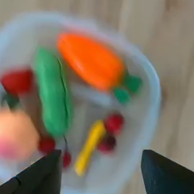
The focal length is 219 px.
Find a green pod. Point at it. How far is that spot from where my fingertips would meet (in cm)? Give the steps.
Where the fingertips would meet: pixel (106, 161), depth ≈ 11.0 cm
Green pod: pixel (54, 91), depth ≈ 20.4 cm
Forward = object depth − fingertip depth = 20.4 − 11.0 = 9.4 cm
Right of the fingertips ≈ -4.0 cm
Down from the fingertips ≈ -4.9 cm
Total distance = √(forward² + right² + down²) = √(9.4² + (-4.0)² + (-4.9)²) = 11.3 cm
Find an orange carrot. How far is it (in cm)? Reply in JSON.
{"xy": [91, 59], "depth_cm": 19.9}
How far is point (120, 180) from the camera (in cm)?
27.9
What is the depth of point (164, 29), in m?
0.236
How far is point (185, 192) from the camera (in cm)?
7.0
